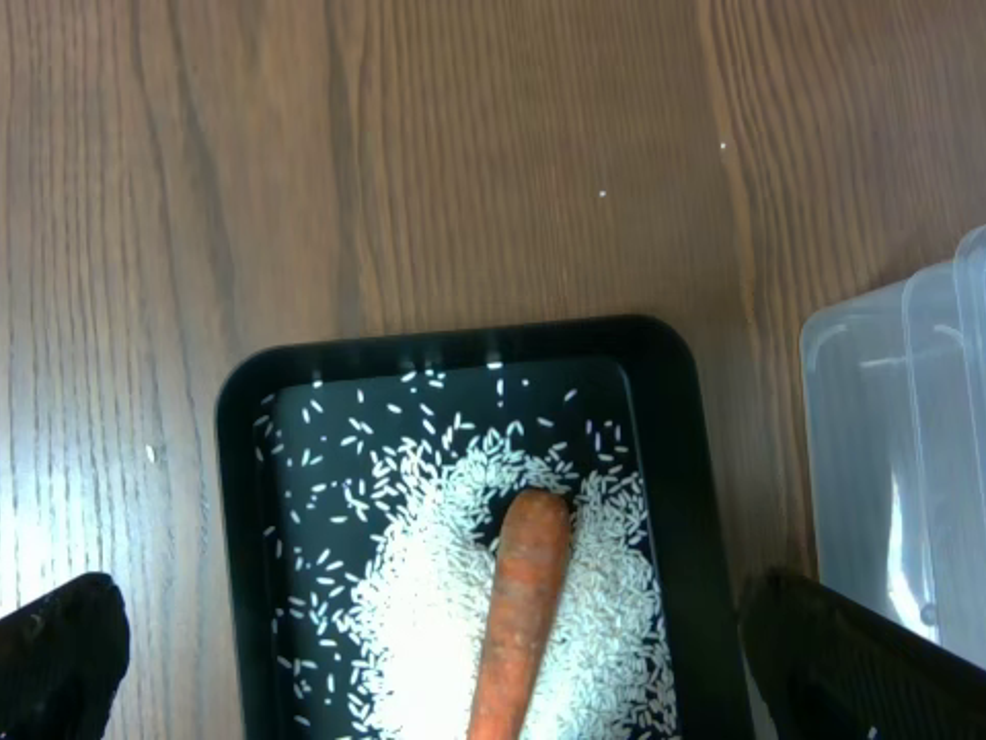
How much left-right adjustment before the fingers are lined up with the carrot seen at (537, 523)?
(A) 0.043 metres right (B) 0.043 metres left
A
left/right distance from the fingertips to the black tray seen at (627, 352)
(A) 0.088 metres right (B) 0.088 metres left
A
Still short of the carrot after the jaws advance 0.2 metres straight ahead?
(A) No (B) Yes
A
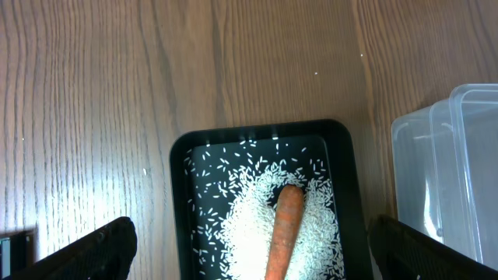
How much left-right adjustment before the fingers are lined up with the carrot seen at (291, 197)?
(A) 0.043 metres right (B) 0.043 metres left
A
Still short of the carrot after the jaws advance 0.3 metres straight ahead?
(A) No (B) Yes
A
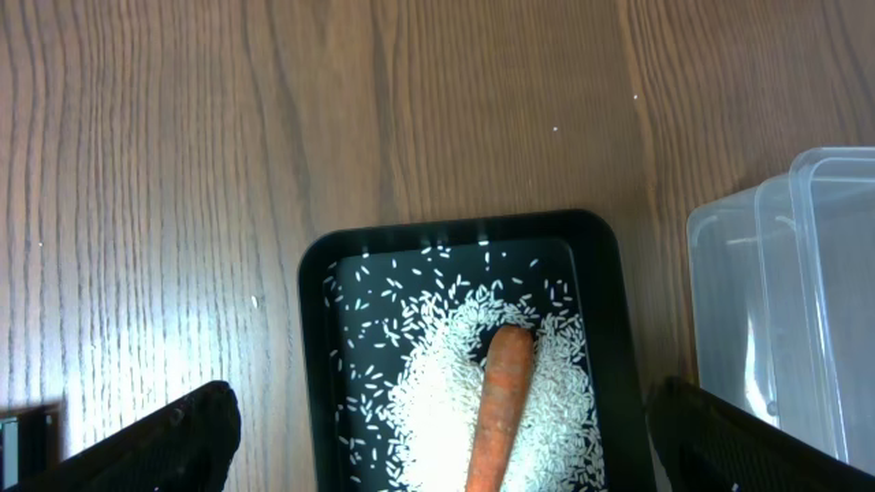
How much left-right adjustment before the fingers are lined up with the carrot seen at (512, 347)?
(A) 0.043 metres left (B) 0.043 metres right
B
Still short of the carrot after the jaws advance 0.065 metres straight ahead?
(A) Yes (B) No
A
